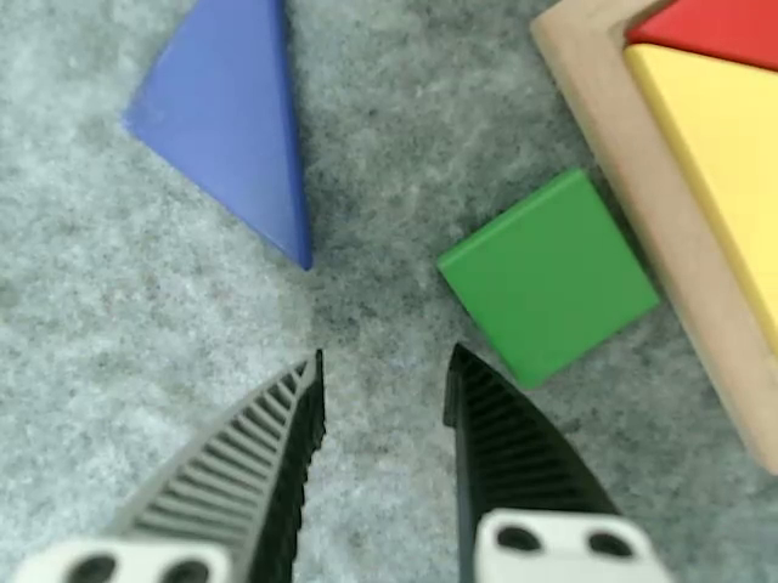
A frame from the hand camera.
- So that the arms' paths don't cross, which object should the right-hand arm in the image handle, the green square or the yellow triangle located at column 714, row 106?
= the yellow triangle
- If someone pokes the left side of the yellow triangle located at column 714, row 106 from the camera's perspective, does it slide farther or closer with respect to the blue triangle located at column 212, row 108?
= farther
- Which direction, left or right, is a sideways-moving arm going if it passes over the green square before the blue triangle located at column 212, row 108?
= left
